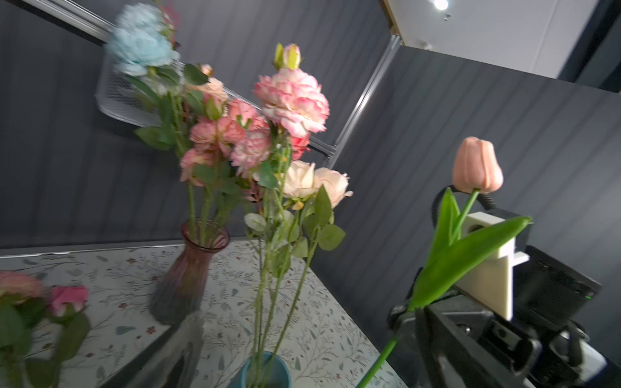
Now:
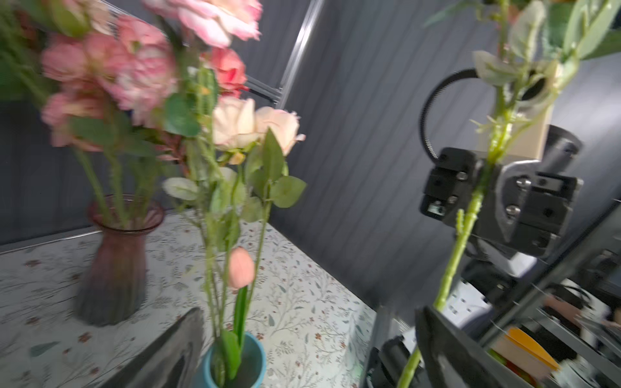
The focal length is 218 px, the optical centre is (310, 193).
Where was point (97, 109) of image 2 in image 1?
[211, 160]
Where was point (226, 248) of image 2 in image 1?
[278, 276]
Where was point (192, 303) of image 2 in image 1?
[232, 325]
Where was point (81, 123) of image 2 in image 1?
[199, 168]
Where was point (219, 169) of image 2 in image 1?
[283, 211]
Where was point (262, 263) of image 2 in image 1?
[297, 303]
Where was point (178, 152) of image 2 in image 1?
[257, 195]
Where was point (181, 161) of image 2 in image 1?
[258, 202]
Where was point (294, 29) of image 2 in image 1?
[355, 97]
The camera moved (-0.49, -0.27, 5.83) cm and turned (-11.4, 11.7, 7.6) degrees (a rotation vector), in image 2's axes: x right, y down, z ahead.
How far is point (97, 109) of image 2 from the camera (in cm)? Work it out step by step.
Same point in image 1: (211, 160)
Lens distortion: small
Without the rotation = (211, 160) rotated by (11.4, -11.7, -7.6) degrees = (136, 125)
Shift in x = 136 - 97 = 39 px
Pixels from centre = 136 - 310 = -174 px
Depth = (focal length * move right - pixels from centre * move ahead) / shift = (218 * (-0.49) - (-174) * 5.83) / 39 = (-106.82 - (-1014.42)) / 39 = 907.6 / 39 = 23.3 cm
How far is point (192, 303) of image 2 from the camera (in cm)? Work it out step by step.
Same point in image 1: (232, 325)
Lens distortion: small, but non-square pixels can throw off triangulation
Depth by eye: about 50.4 cm
